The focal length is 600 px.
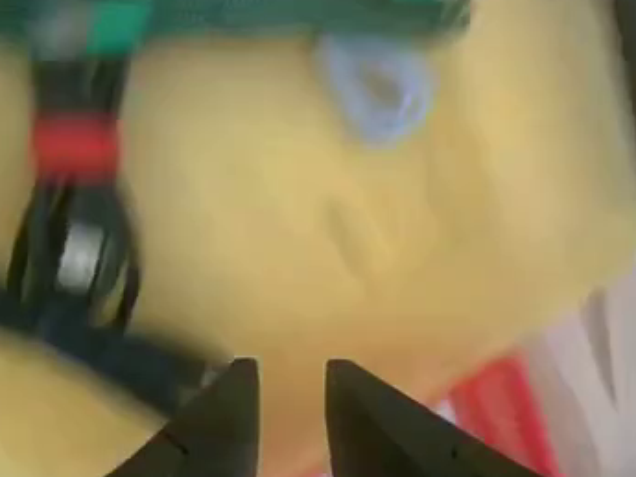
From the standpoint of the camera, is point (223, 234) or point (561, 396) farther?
point (561, 396)

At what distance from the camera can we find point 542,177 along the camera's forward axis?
26.5 centimetres

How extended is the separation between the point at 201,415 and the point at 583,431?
12.07 inches

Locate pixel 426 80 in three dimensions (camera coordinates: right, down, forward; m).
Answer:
(0.042, -0.063, 0.254)

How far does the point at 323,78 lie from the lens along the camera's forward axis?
23.9cm

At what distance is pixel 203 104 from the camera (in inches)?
8.76

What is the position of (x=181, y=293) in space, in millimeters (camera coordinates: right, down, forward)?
(-54, 22, 231)

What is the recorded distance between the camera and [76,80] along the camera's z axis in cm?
18.2

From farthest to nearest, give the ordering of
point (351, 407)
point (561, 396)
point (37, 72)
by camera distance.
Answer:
point (561, 396), point (37, 72), point (351, 407)

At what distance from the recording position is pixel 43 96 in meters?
0.180

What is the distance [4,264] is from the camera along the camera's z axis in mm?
203

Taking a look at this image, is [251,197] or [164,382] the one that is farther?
[251,197]

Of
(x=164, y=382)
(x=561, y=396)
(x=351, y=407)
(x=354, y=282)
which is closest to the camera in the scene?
(x=351, y=407)

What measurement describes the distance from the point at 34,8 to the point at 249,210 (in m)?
0.103

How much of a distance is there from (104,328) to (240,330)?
0.207ft

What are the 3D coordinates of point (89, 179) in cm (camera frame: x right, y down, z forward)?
(-7.3, -1.9, 18.5)

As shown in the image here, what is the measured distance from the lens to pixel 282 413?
22.5 centimetres

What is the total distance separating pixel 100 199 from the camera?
0.622 feet

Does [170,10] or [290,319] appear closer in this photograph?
[170,10]

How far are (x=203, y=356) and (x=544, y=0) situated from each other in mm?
200

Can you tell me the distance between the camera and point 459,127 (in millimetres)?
264

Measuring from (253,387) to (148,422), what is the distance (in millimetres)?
162

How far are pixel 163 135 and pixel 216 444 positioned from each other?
0.553ft
